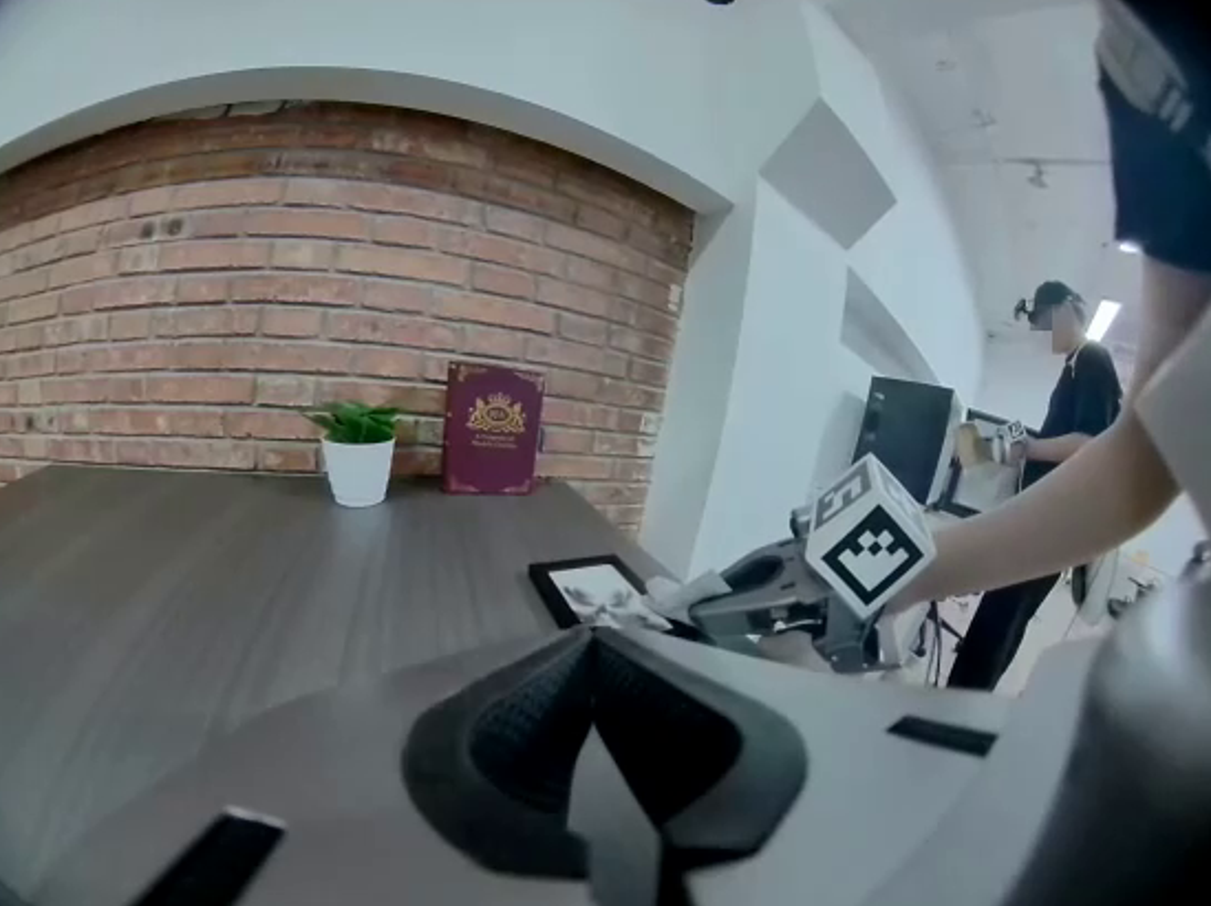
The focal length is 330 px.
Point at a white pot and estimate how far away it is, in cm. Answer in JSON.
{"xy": [356, 457], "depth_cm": 40.9}
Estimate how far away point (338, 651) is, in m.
0.197
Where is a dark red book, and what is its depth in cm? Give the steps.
Pixel: (497, 430)
Edge pixels: (444, 426), (538, 433)
Apparent span = √((538 − 444)² + (433 − 426)²) = 94 px
Actual span ≈ 16.2 cm
Distance from the camera = focal length × actual span ÷ apparent span = 330 × 16.2 ÷ 94 = 56.9 cm
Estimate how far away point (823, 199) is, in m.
0.546
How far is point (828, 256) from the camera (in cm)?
64.3
